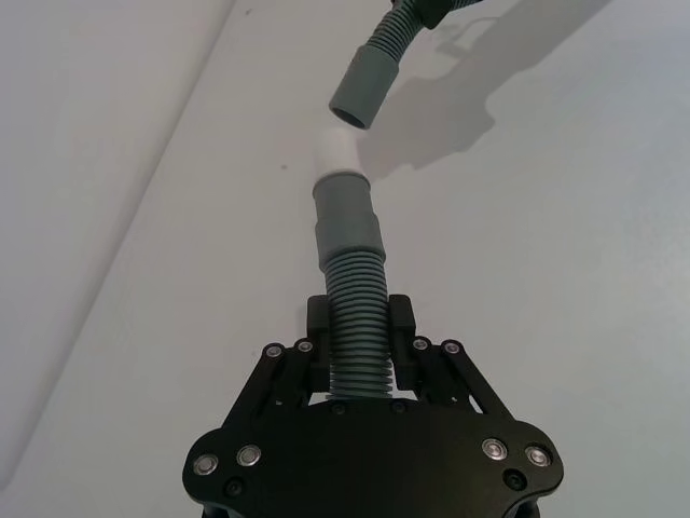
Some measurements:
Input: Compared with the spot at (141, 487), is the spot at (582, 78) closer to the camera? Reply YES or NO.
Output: NO
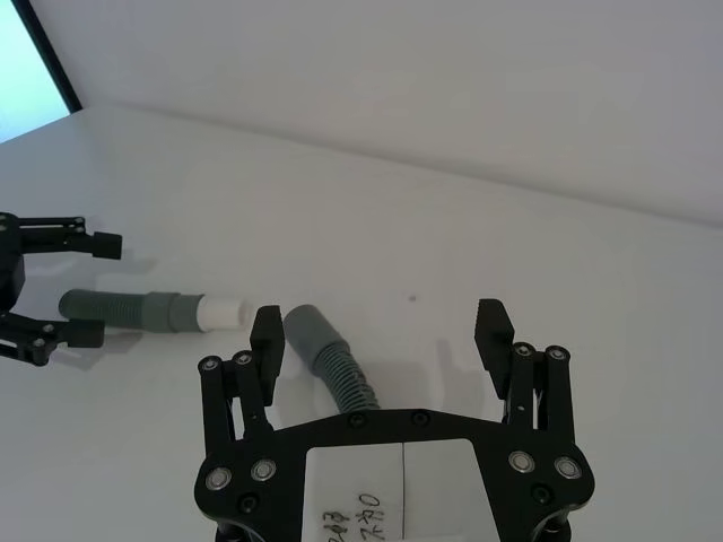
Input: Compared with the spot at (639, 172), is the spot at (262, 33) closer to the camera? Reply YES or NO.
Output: NO
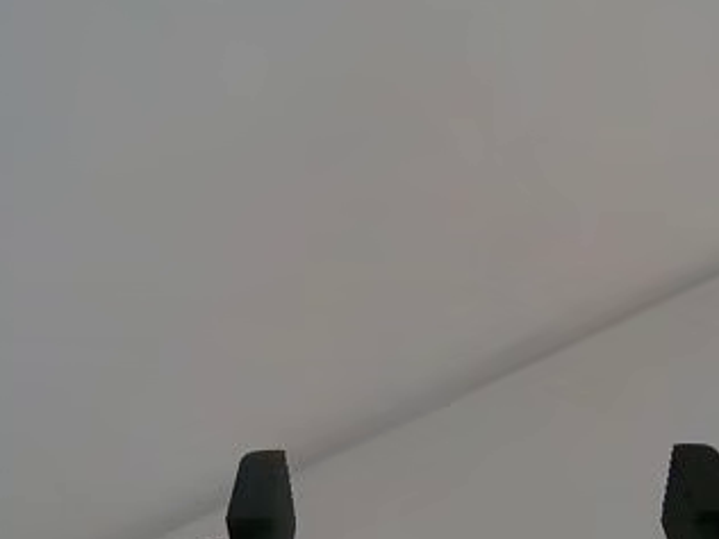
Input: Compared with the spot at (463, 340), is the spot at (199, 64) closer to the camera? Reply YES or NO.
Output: YES
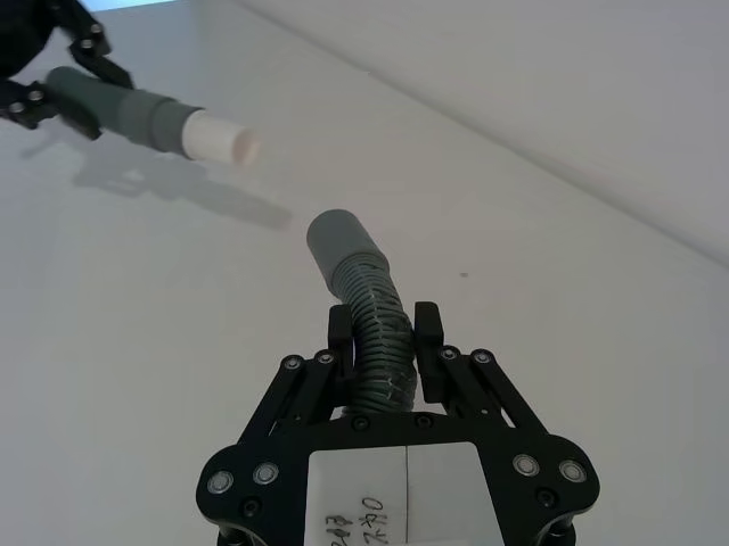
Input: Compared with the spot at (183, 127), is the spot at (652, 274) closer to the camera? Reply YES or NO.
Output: NO
